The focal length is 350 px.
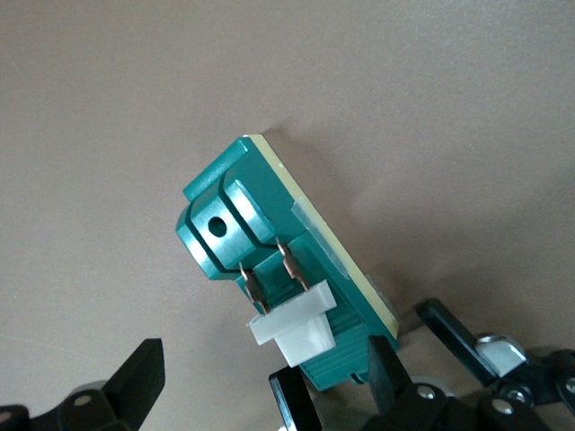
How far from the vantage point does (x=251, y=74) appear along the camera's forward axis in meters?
0.171

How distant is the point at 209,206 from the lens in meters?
0.141

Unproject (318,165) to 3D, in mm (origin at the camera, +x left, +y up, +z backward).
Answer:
(-14, 25, -169)

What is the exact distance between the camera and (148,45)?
0.611ft

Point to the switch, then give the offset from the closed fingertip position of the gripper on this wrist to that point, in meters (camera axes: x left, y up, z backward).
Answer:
[270, 237], offset (-0.003, 0.052, 0.027)

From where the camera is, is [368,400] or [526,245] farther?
[368,400]

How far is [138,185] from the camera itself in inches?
8.24

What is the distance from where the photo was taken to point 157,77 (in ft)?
0.619

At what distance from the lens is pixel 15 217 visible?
0.254 metres

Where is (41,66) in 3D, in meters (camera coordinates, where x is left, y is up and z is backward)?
(0.155, 0.094, -0.215)

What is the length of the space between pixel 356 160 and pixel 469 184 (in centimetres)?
5.0

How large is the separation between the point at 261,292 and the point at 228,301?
0.197 ft

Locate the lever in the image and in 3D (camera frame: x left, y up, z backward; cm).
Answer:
(292, 331), at (-0.1, -4.6, -13.9)

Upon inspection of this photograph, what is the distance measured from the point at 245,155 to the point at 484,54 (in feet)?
0.344

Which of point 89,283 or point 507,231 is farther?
point 89,283

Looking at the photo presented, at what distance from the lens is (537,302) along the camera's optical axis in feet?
0.491

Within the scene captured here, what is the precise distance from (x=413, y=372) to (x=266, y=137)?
0.463 feet

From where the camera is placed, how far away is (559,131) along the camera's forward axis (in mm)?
134

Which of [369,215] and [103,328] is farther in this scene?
[103,328]
